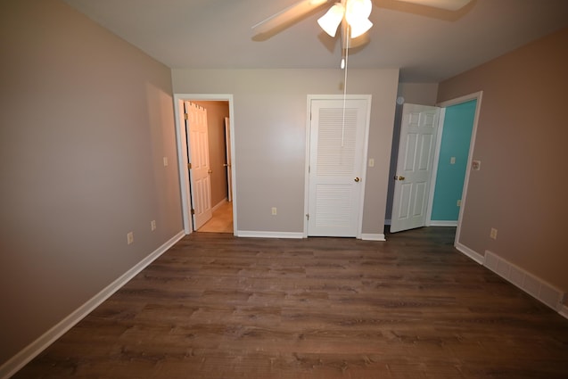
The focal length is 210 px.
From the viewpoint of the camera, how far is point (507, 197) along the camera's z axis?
222cm

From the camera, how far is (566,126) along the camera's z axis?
5.81 ft

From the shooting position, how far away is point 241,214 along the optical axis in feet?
10.5

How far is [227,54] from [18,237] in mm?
2365

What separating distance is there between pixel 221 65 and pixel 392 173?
3.15 metres

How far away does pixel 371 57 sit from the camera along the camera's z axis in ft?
7.84

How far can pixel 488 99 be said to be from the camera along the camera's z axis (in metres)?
2.46

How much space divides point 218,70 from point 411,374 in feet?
11.7

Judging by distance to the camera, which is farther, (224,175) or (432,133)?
(224,175)

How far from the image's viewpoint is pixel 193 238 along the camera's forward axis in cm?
314

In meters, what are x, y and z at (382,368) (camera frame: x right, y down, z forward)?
(0.63, 1.14, 1.31)

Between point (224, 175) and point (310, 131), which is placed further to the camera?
point (224, 175)

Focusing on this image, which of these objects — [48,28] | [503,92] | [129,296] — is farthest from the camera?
[503,92]

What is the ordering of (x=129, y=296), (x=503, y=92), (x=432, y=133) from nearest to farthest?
(x=129, y=296) → (x=503, y=92) → (x=432, y=133)

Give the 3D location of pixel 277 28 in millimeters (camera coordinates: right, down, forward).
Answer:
(-57, -1436, 1857)

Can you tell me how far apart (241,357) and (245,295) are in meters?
0.59

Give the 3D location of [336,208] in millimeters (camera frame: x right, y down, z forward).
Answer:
(793, 284, 3135)

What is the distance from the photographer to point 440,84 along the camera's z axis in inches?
130

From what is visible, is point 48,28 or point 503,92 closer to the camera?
point 48,28

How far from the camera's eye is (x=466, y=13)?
1603 mm

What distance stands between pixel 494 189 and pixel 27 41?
427 centimetres

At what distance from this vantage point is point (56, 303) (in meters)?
1.51

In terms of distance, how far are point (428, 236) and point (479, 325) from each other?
1825mm
